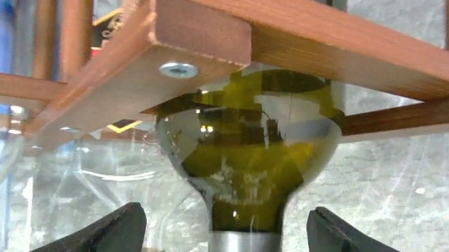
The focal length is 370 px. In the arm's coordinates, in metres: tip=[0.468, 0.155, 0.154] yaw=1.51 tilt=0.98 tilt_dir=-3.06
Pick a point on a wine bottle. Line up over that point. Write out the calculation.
Wine bottle: pixel (248, 158)
Where the gripper would land: (226, 214)
Error right in the image ≈ 0.016 m
Error up in the image ≈ 0.019 m
Image right, in the arm's axes = (cos(yaw), sin(yaw)) = (cos(1.51), sin(1.51)) = (0.061, 0.998)
Image up, in the arm's axes = (-sin(yaw), cos(yaw)) = (-0.998, 0.061)
Move = error right · image right + error up · image up = 0.016 · (0.061, 0.998) + 0.019 · (-0.998, 0.061) = (-0.018, 0.017) m
Target = tip + move = (0.468, 0.155) + (-0.018, 0.017) = (0.450, 0.172) m
Length of the move = √((-0.018)² + 0.017²) = 0.025 m
Lined up before moving (within 0.02 m)? 0.025 ≥ 0.02, so no
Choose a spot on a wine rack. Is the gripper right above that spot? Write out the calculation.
Wine rack: pixel (348, 56)
Where the gripper would land: (226, 214)
Error right in the image ≈ 0.045 m
Error up in the image ≈ 0.040 m
Image right, in the arm's axes = (cos(yaw), sin(yaw)) = (cos(1.51), sin(1.51)) = (0.061, 0.998)
Image up, in the arm's axes = (-sin(yaw), cos(yaw)) = (-0.998, 0.061)
Move = error right · image right + error up · image up = 0.045 · (0.061, 0.998) + 0.040 · (-0.998, 0.061) = (-0.037, 0.047) m
Target = tip + move = (0.468, 0.155) + (-0.037, 0.047) = (0.431, 0.202) m
Length of the move = √((-0.037)² + 0.047²) = 0.060 m
Lined up (within 0.02 m)? 0.060 ≥ 0.02, so no
